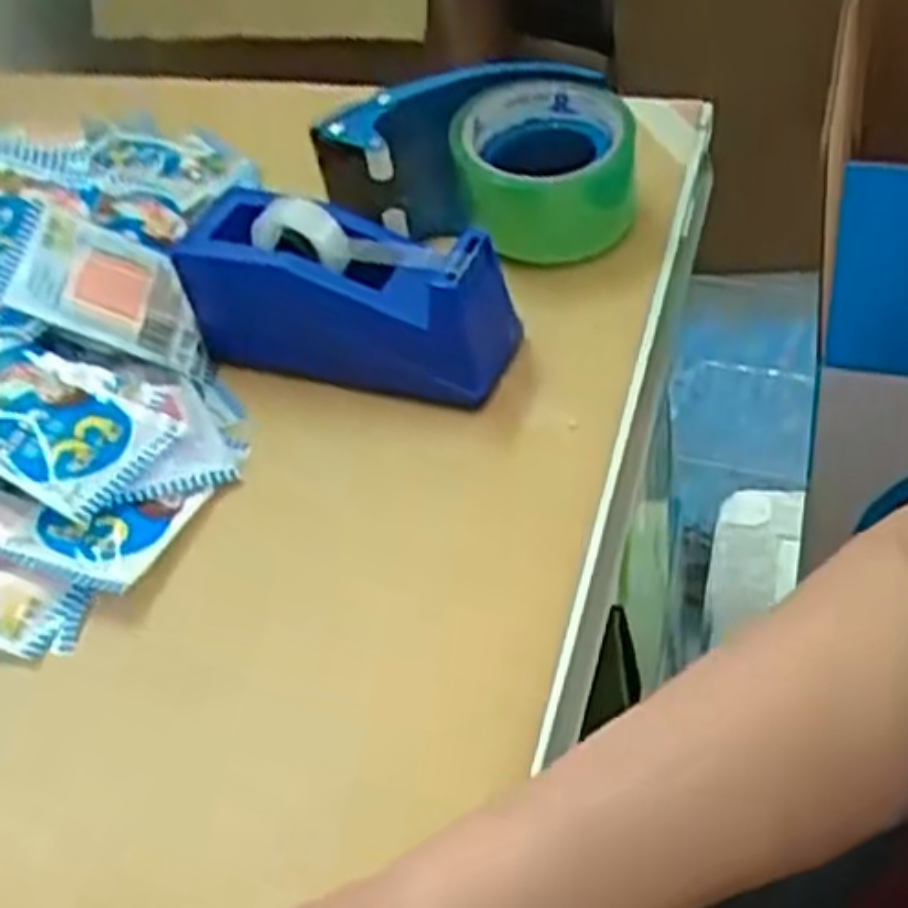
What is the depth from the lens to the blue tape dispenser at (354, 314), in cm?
54.0
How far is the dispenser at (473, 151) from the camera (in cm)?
59.8
